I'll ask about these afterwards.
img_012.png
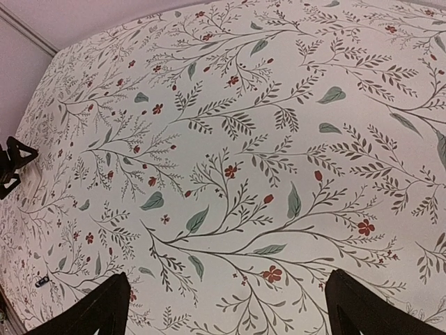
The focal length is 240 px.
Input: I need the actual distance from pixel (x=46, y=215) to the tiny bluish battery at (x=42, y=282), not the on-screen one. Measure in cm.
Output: 12.1 cm
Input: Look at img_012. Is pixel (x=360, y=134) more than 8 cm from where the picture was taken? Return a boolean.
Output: True
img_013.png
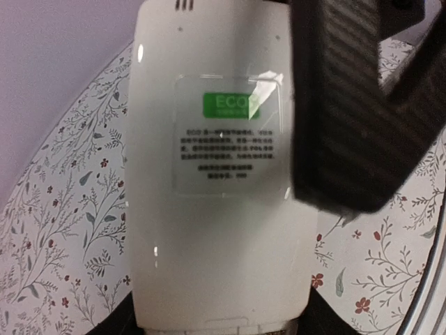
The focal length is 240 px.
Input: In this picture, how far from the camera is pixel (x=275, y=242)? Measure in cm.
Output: 6.4 cm
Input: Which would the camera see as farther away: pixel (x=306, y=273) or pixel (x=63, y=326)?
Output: Pixel (x=63, y=326)
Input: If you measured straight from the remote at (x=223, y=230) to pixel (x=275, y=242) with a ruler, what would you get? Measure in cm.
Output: 1.6 cm
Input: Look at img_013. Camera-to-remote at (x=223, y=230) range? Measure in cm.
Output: 6.2 cm
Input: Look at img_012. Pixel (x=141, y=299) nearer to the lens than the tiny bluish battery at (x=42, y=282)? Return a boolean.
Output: True
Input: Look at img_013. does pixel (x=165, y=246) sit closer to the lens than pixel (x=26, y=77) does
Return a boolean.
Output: True
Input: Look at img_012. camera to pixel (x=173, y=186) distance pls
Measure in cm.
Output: 25.6 cm
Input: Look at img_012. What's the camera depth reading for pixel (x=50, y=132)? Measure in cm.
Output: 42.1 cm
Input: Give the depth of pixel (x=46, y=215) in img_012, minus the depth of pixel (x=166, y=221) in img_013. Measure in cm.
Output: 27.8 cm
